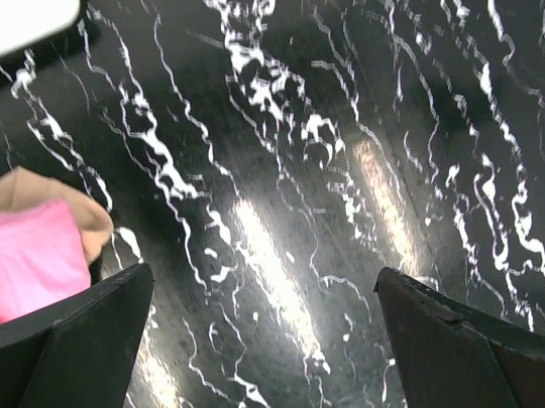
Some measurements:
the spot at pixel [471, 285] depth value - 399 millimetres.
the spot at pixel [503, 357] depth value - 70 millimetres.
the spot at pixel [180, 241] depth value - 319 millimetres.
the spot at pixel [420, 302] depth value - 108 millimetres.
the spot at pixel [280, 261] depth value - 342 millimetres.
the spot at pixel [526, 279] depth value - 419 millimetres.
